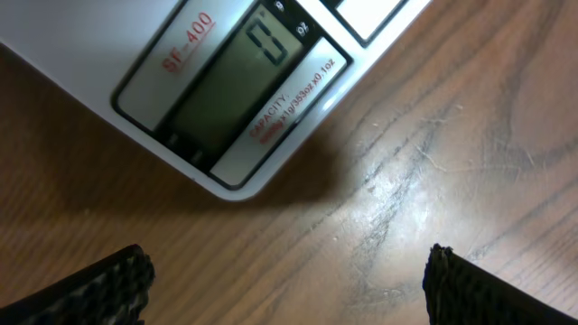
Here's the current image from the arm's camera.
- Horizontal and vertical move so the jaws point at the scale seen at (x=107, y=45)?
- Left 5.9cm / up 6.5cm.
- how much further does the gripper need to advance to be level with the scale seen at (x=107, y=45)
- About 3.1cm.
